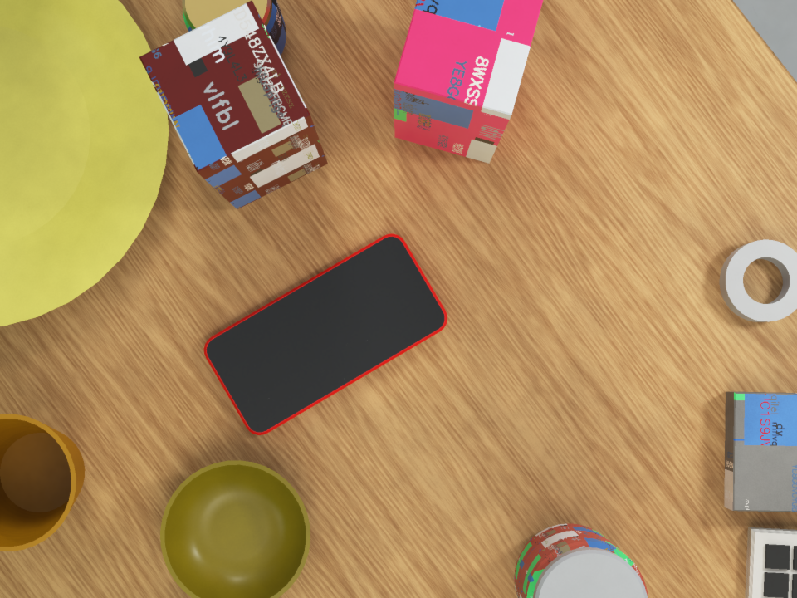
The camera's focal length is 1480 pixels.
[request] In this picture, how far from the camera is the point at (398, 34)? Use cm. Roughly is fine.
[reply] About 103 centimetres from the camera.
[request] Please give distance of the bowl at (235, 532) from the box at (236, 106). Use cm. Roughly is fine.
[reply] Best guess: 33 centimetres.
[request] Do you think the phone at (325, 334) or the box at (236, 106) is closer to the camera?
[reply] The box is closer.
